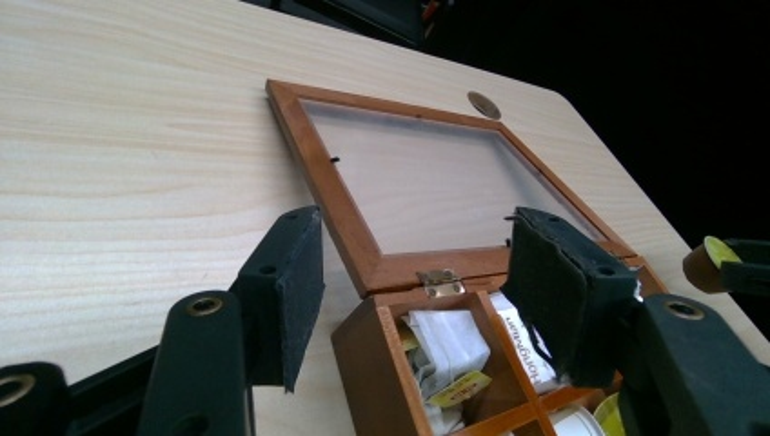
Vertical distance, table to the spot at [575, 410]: 4.4 cm
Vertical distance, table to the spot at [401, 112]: 1.6 cm
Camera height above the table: 19.1 cm
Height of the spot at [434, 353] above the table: 4.8 cm
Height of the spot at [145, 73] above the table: 0.0 cm
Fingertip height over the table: 11.4 cm
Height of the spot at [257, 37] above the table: 0.0 cm
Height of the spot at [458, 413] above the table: 1.6 cm
